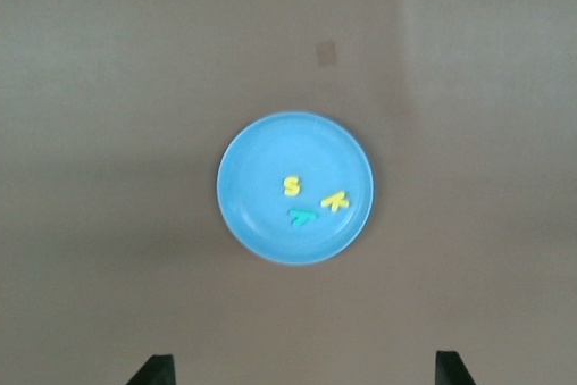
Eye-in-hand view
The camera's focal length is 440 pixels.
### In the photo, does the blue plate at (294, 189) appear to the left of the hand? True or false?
True

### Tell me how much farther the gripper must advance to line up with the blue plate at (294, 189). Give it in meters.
About 0.413 meters

